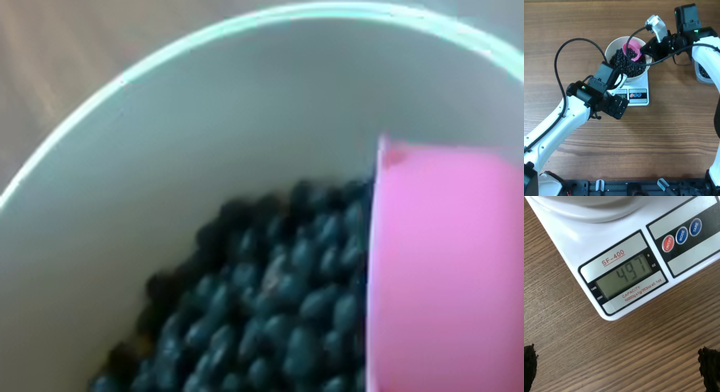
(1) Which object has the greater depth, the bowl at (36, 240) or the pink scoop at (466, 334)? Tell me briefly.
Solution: The bowl, by depth.
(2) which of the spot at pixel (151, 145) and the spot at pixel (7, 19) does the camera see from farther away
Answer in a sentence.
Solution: The spot at pixel (7, 19) is deeper.
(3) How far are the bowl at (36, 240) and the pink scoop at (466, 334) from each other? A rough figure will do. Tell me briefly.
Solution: About 13 cm.
